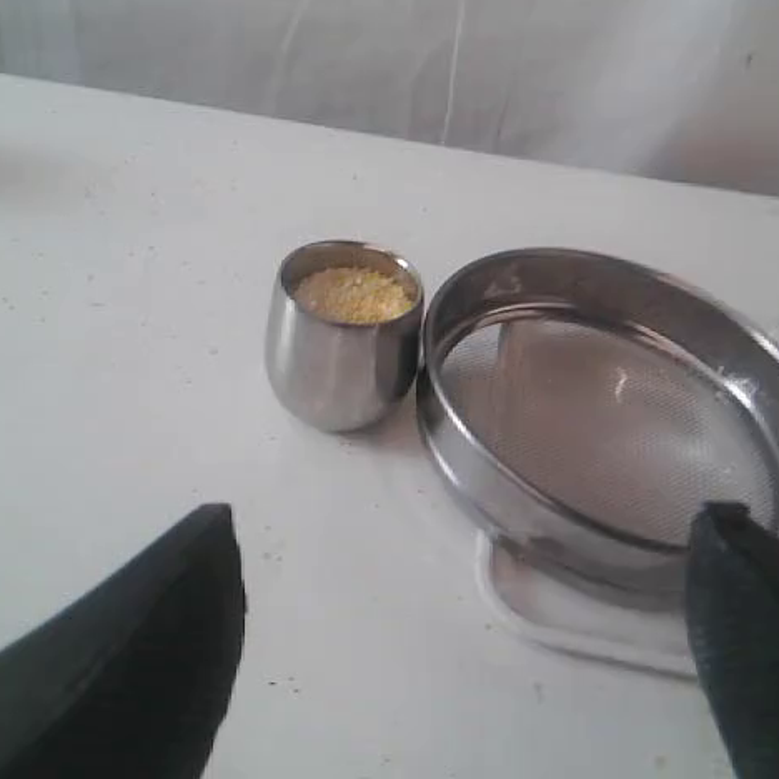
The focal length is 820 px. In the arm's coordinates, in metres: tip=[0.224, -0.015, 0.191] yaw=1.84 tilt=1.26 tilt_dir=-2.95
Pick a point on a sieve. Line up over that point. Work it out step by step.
Sieve: pixel (566, 518)
Spot straight below the gripper: below the picture
Error right in the picture ≈ 0.079 m
Error up in the picture ≈ 0.136 m
Picture right, in the arm's axes = (cos(yaw), sin(yaw)) = (cos(1.84), sin(1.84)) = (-0.266, 0.964)
Picture up, in the arm's axes = (-sin(yaw), cos(yaw)) = (-0.964, -0.266)
Move = error right × picture right + error up × picture up = 0.079 × (-0.266, 0.964) + 0.136 × (-0.964, -0.266) = (-0.152, 0.040) m
Target = tip + move = (0.224, -0.015) + (-0.152, 0.040) = (0.072, 0.025) m
Length of the move = √((-0.152)² + 0.040²) = 0.157 m
Already lined up (within 0.02 m)? 0.157 ≥ 0.02, so no
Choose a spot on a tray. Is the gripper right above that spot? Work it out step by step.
Tray: pixel (566, 621)
Spot straight below the gripper: below the picture
Error right in the picture ≈ 0.094 m
Error up in the picture ≈ 0.122 m
Picture right, in the arm's axes = (cos(yaw), sin(yaw)) = (cos(1.84), sin(1.84)) = (-0.266, 0.964)
Picture up, in the arm's axes = (-sin(yaw), cos(yaw)) = (-0.964, -0.266)
Move = error right × picture right + error up × picture up = 0.094 × (-0.266, 0.964) + 0.122 × (-0.964, -0.266) = (-0.143, 0.058) m
Target = tip + move = (0.224, -0.015) + (-0.143, 0.058) = (0.081, 0.043) m
Length of the move = √((-0.143)² + 0.058²) = 0.154 m
Lined up (within 0.02 m)? 0.154 ≥ 0.02, so no
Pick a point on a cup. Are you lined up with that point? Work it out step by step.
Cup: pixel (342, 365)
Spot straight below the gripper: below the picture
Error right in the picture ≈ -0.018 m
Error up in the picture ≈ 0.209 m
Picture right, in the arm's axes = (cos(yaw), sin(yaw)) = (cos(1.84), sin(1.84)) = (-0.266, 0.964)
Picture up, in the arm's axes = (-sin(yaw), cos(yaw)) = (-0.964, -0.266)
Move = error right × picture right + error up × picture up = -0.018 × (-0.266, 0.964) + 0.209 × (-0.964, -0.266) = (-0.197, -0.073) m
Target = tip + move = (0.224, -0.015) + (-0.197, -0.073) = (0.027, -0.088) m
Length of the move = √((-0.197)² + (-0.073)²) = 0.210 m
Lined up (within 0.02 m)? 0.210 ≥ 0.02, so no
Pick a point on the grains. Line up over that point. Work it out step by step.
Grains: pixel (353, 293)
Spot straight below the gripper: below the picture
Error right in the picture ≈ -0.018 m
Error up in the picture ≈ 0.255 m
Picture right, in the arm's axes = (cos(yaw), sin(yaw)) = (cos(1.84), sin(1.84)) = (-0.266, 0.964)
Picture up, in the arm's axes = (-sin(yaw), cos(yaw)) = (-0.964, -0.266)
Move = error right × picture right + error up × picture up = -0.018 × (-0.266, 0.964) + 0.255 × (-0.964, -0.266) = (-0.241, -0.085) m
Target = tip + move = (0.224, -0.015) + (-0.241, -0.085) = (-0.017, -0.100) m
Length of the move = √((-0.241)² + (-0.085)²) = 0.256 m
Already lined up (within 0.02 m)? 0.256 ≥ 0.02, so no
